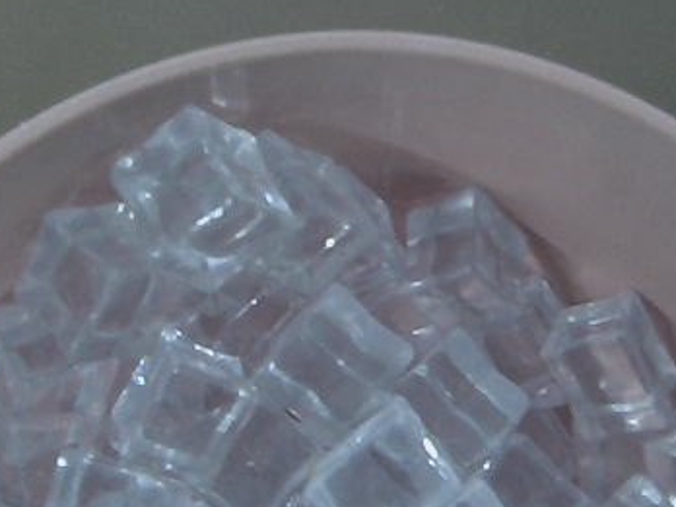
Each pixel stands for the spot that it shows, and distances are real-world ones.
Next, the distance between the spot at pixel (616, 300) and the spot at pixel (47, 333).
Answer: 0.119 meters
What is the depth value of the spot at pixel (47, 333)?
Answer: 0.181 meters
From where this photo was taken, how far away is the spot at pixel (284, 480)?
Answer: 0.190 meters
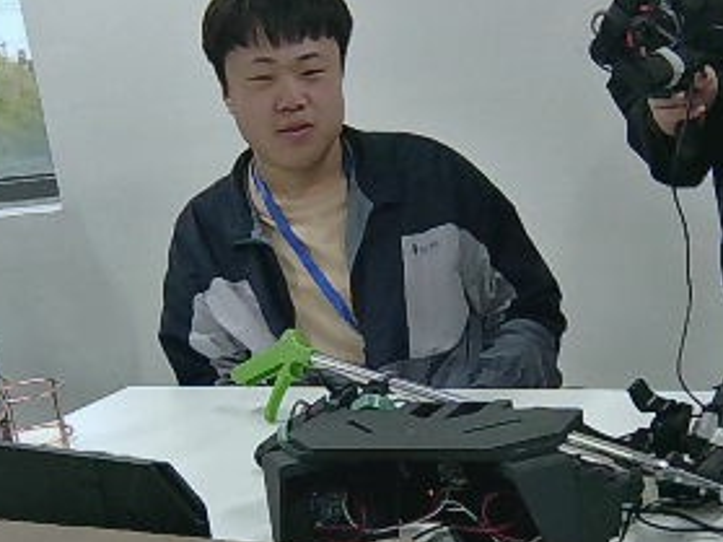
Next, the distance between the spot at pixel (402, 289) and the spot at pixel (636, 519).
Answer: 0.747 meters
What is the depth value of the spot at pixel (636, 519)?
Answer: 1.051 meters
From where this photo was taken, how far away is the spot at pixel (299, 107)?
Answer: 1.724 meters
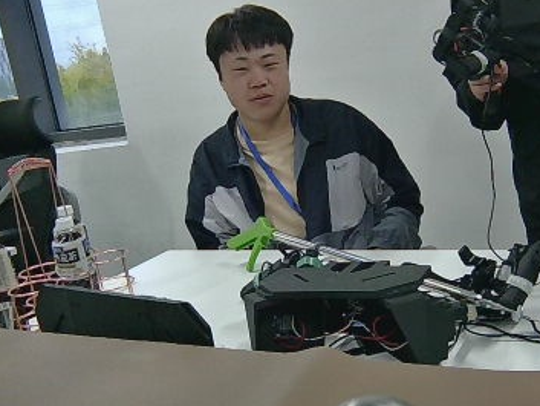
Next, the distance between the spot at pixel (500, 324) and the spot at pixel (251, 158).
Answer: 0.904 meters
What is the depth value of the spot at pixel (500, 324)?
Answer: 1.051 meters
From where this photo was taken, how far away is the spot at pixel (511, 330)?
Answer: 1.022 meters
